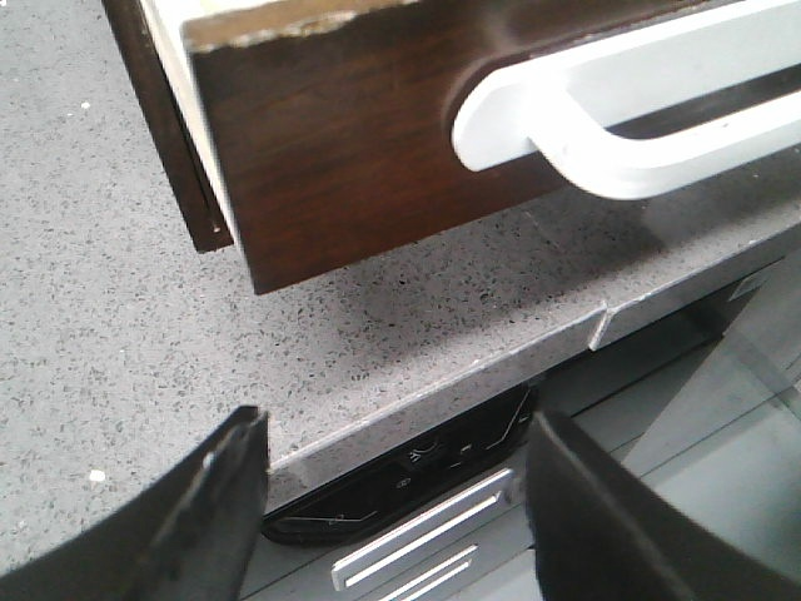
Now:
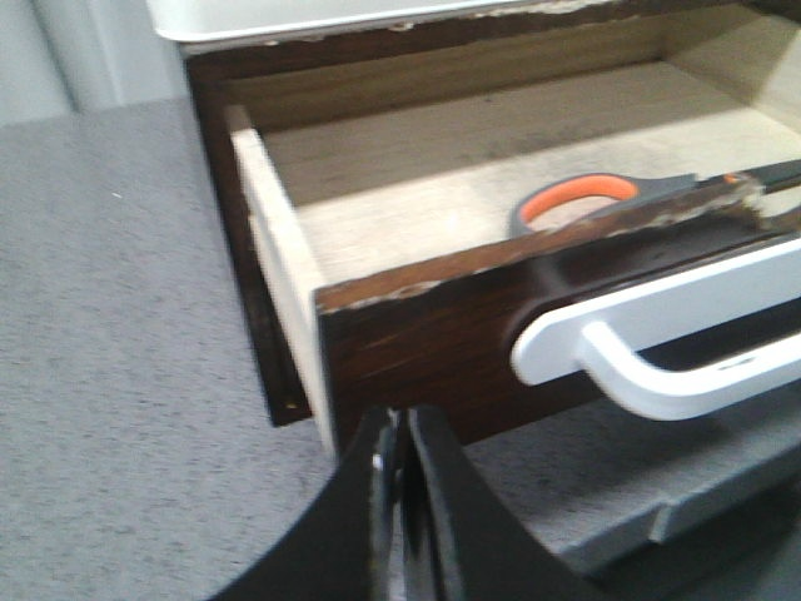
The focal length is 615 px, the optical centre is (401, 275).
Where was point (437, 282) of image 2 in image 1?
[352, 13]
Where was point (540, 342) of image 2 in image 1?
[486, 112]
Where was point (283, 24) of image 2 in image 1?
out of view
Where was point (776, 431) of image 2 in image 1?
[723, 239]
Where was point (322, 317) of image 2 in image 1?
[194, 58]
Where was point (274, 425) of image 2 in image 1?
[200, 250]
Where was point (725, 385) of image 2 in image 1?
[698, 154]
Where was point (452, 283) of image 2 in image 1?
[373, 16]
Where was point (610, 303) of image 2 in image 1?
[572, 62]
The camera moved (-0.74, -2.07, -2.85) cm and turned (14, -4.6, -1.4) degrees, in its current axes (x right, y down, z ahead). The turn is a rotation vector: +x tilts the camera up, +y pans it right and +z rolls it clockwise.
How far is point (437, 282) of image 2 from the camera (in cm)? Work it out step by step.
In image 1: (352, 13)
Lens distortion: small
With the camera's turn undone = (352, 13) rotated by (-14, 4.6, 1.4) degrees = (408, 177)
Disparity in y = 177 − 282 = -105 px
Pixels from centre = 177 − 275 = -98 px
Depth = (focal length × move down − pixels from centre × move ahead) ÷ disparity = (615 × (-2.07) − (-98) × (-2.85)) ÷ (-105) = (-1273.05 − 279.3) ÷ (-105) = -1552.35 ÷ (-105) = 14.8 cm
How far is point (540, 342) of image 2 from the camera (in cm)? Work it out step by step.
In image 1: (486, 112)
Lens distortion: small
With the camera's turn undone = (486, 112) rotated by (-14, 4.6, 1.4) degrees = (536, 267)
Disparity in y = 267 − 342 = -75 px
Pixels from centre = 267 − 275 = -8 px
Depth = (focal length × move down − pixels from centre × move ahead) ÷ disparity = (615 × (-2.07) − (-8) × (-2.85)) ÷ (-75) = (-1273.05 − 22.8) ÷ (-75) = -1295.85 ÷ (-75) = 17.3 cm
